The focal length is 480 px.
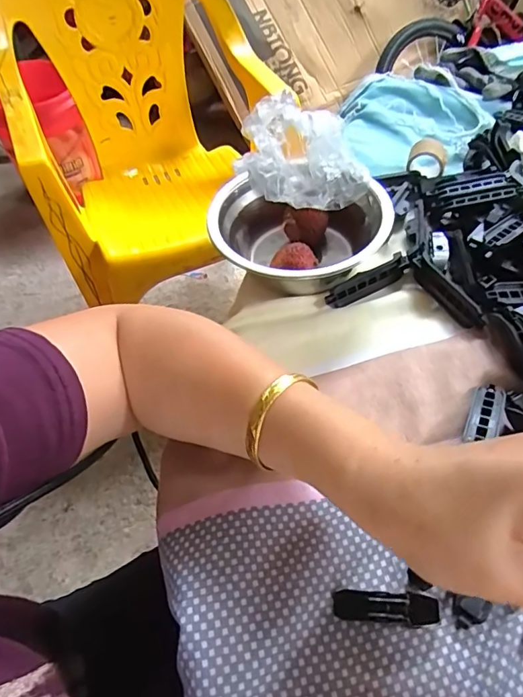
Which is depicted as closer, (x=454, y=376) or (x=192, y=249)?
(x=454, y=376)

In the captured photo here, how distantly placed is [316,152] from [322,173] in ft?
0.084

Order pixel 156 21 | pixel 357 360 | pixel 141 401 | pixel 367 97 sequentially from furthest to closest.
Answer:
pixel 156 21 > pixel 367 97 > pixel 357 360 > pixel 141 401

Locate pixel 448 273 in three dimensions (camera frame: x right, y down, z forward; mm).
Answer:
(147, -59, 371)

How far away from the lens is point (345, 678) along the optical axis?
0.227 metres

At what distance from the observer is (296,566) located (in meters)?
0.252

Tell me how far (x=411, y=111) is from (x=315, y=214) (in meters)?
0.231

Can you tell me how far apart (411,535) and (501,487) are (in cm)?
3.7

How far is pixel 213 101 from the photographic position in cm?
218.2

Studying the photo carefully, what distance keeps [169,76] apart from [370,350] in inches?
46.93

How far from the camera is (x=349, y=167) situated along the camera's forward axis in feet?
1.268

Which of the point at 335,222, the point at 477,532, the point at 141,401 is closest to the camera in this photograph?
the point at 477,532

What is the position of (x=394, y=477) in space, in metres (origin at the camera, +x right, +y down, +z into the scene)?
(0.052, 0.050, 0.184)

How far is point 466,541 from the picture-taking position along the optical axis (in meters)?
0.163

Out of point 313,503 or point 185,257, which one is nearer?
point 313,503

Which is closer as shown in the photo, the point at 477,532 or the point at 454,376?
the point at 477,532

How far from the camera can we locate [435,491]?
0.173m

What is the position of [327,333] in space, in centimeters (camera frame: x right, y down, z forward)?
(4.8, -1.1, 35.1)

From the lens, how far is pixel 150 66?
4.096ft

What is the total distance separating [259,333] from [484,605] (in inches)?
8.73

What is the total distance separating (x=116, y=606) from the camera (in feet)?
1.214

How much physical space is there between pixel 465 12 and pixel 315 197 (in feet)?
6.440

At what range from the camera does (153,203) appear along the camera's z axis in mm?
1321
